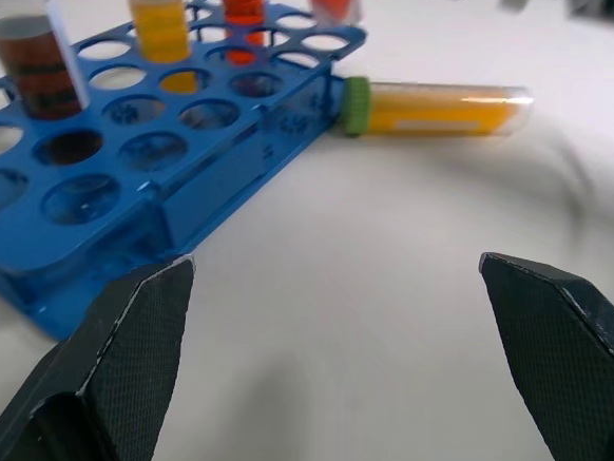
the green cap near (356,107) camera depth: 0.25 meters
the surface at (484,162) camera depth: 0.25 meters
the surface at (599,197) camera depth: 0.24 meters
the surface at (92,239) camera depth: 0.14 meters
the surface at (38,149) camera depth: 0.18 meters
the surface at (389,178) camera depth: 0.24 meters
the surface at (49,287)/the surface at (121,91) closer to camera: the surface at (49,287)
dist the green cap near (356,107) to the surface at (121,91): 0.13 meters
